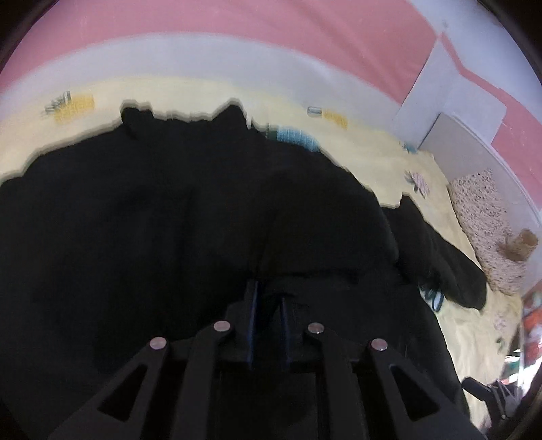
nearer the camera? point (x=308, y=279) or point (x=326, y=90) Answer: point (x=308, y=279)
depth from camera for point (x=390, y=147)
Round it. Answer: approx. 24 inches
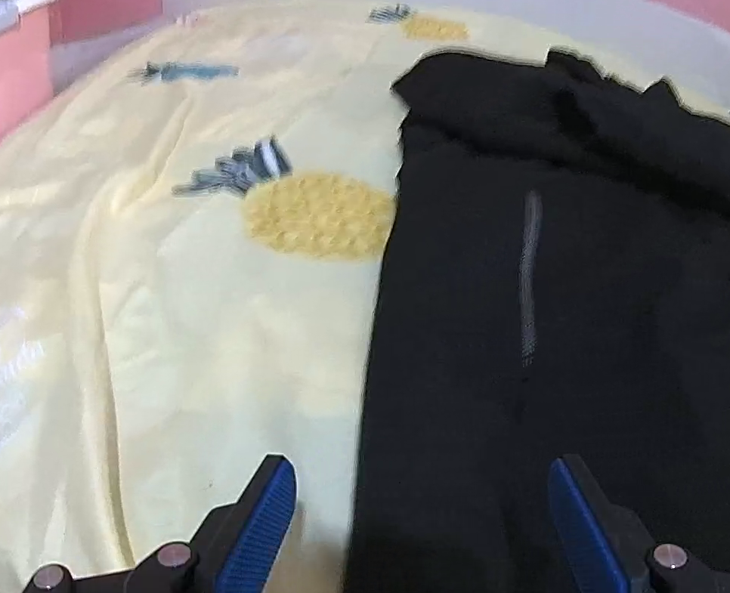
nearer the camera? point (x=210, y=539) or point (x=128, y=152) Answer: point (x=210, y=539)
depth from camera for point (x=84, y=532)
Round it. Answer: approx. 5 inches
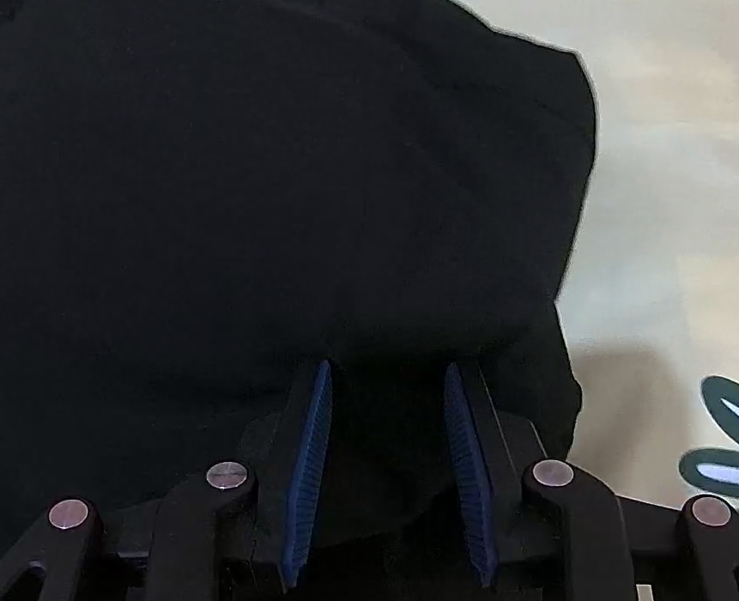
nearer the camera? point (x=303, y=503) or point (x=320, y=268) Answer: point (x=303, y=503)
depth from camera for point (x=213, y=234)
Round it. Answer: approx. 4 inches
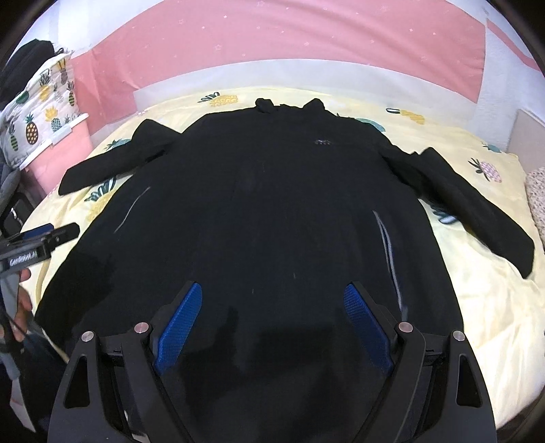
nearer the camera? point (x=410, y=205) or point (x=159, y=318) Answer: point (x=159, y=318)
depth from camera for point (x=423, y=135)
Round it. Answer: approx. 20 inches
